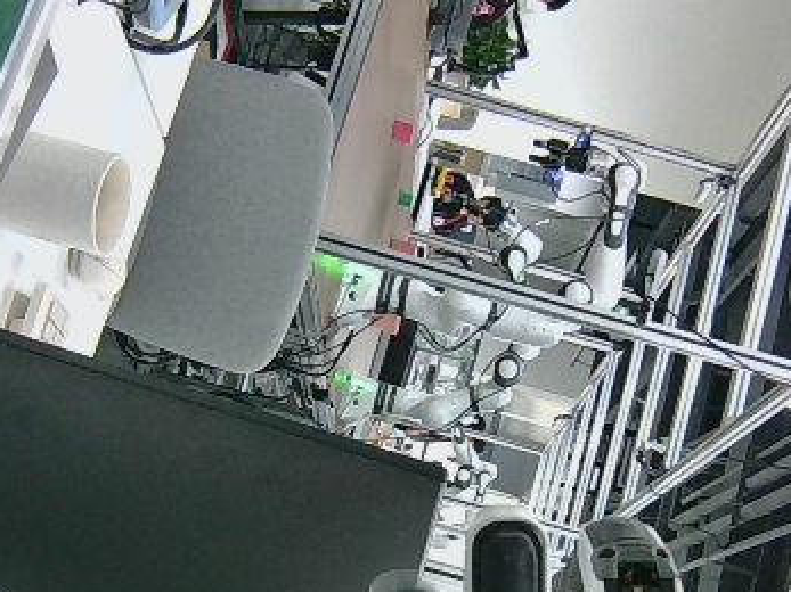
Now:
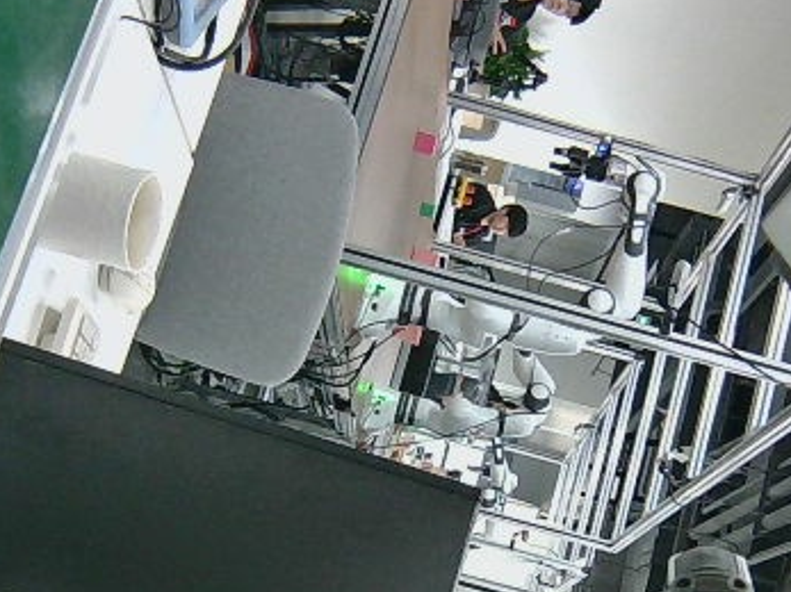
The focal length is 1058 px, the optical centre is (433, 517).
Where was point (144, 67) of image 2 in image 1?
[114, 49]
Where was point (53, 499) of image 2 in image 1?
[17, 481]
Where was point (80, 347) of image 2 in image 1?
[50, 332]
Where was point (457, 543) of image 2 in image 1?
[422, 524]
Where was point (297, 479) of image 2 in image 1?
[263, 459]
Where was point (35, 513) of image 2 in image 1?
out of view
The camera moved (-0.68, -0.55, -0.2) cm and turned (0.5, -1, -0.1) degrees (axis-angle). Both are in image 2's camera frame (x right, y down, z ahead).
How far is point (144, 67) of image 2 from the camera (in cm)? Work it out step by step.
Match in image 1: (114, 49)
Lens distortion: small
With the camera's turn undone = (114, 49) rotated by (-0.5, 1, 0.1) degrees = (136, 62)
Shift in x = 136 − 144 = -8 px, too small to triangulate
Depth by eye ≈ 100.8 cm
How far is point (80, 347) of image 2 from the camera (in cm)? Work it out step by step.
Match in image 1: (50, 332)
Lens distortion: small
With the camera's turn undone = (50, 332) rotated by (-0.5, 1, 0.1) degrees = (72, 342)
Shift in x = 72 − 80 = -8 px, too small to triangulate
Depth by eye ≈ 99.4 cm
